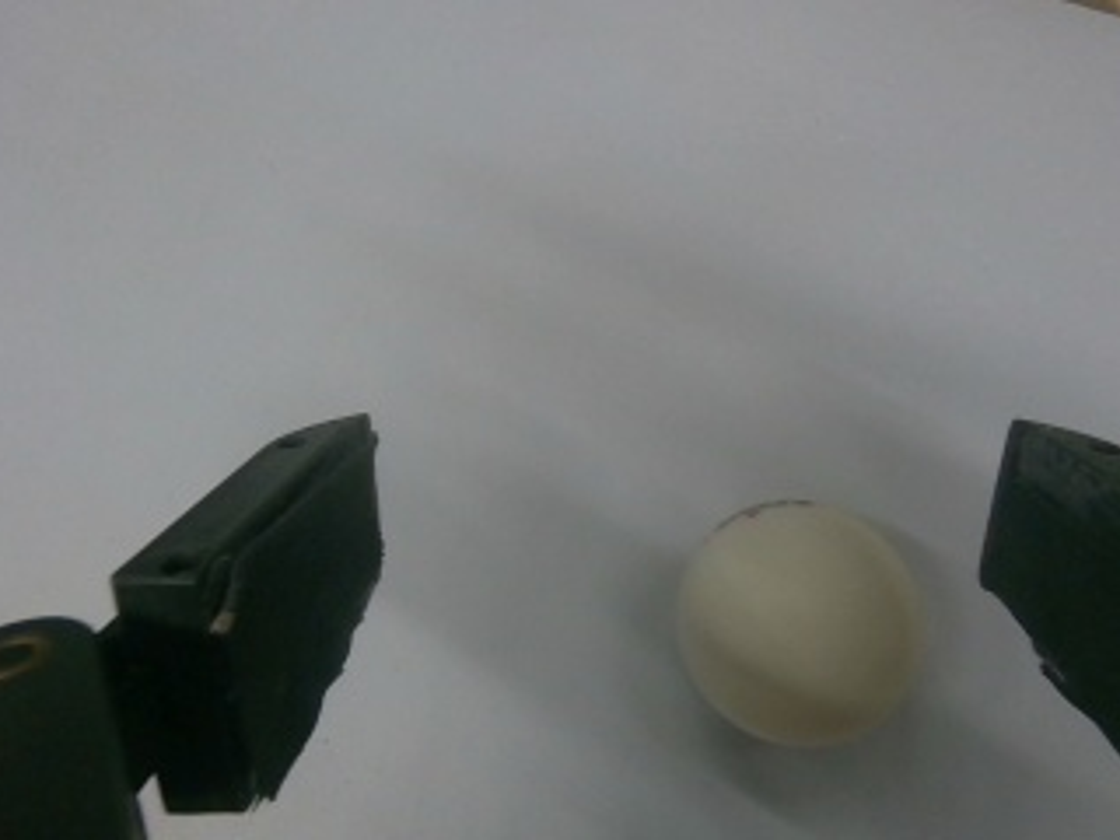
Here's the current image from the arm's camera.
Where in the image can you see a cream ball? (803,624)
